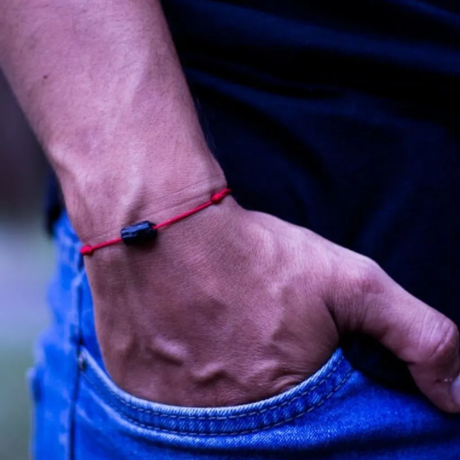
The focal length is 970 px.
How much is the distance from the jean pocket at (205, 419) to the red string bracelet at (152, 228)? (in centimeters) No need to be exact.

8

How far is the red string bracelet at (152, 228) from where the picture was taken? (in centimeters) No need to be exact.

38

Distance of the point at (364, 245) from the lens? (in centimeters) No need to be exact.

42

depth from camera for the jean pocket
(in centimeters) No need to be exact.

39

